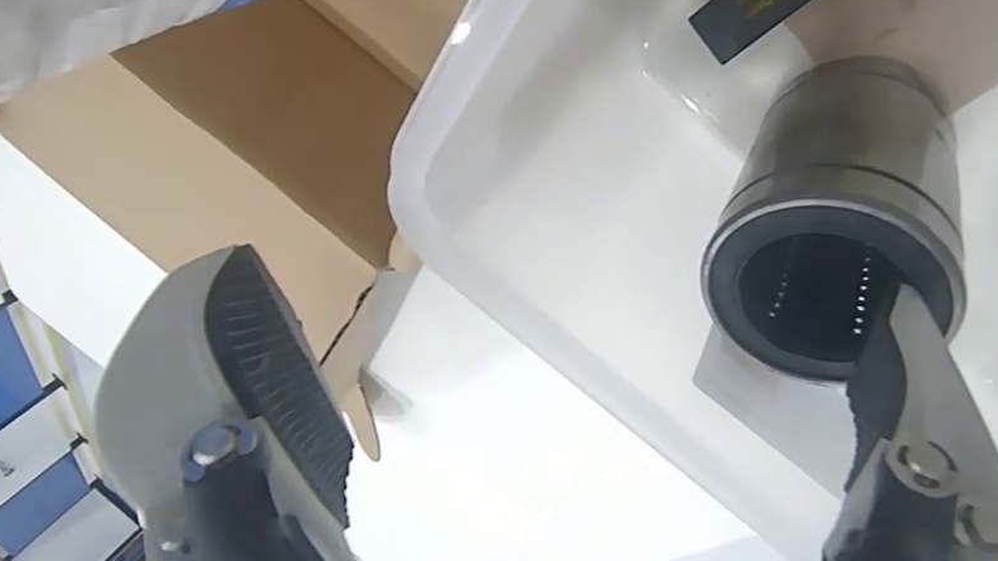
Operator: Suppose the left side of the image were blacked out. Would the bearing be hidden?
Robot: no
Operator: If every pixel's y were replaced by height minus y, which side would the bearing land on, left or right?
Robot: right
